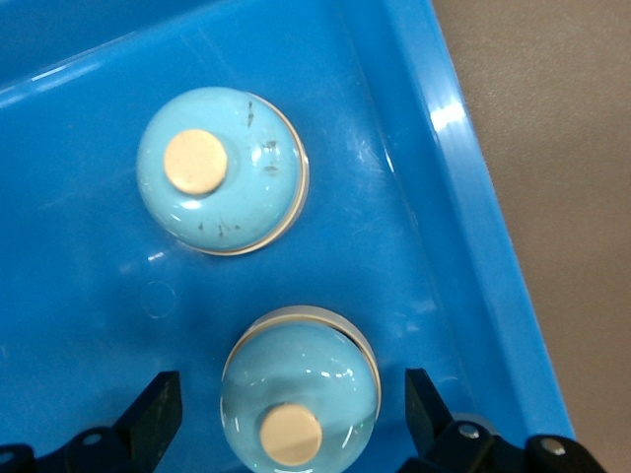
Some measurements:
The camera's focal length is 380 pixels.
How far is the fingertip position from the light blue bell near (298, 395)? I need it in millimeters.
roughly 38 mm
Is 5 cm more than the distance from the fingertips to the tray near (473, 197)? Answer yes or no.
no
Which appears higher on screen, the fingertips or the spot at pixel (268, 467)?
the fingertips
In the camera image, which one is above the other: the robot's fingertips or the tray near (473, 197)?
the tray near (473, 197)
